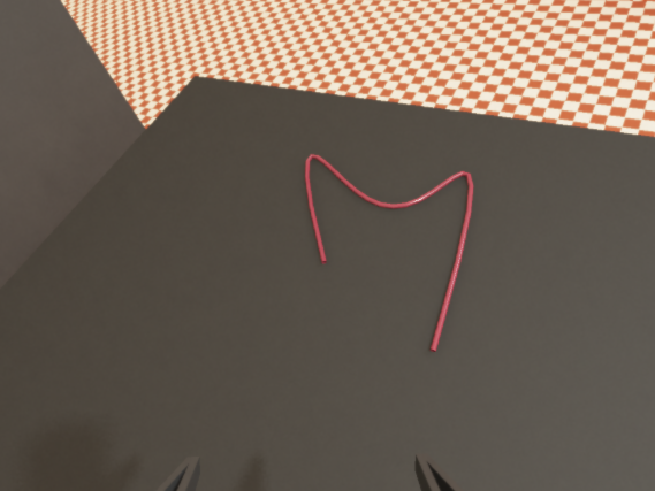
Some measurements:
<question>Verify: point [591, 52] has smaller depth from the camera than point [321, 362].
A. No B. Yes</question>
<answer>A</answer>
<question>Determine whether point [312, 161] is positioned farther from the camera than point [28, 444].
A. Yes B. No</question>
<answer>A</answer>
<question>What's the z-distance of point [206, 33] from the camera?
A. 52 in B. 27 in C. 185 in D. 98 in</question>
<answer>D</answer>
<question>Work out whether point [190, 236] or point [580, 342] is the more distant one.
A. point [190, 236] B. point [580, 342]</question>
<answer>A</answer>
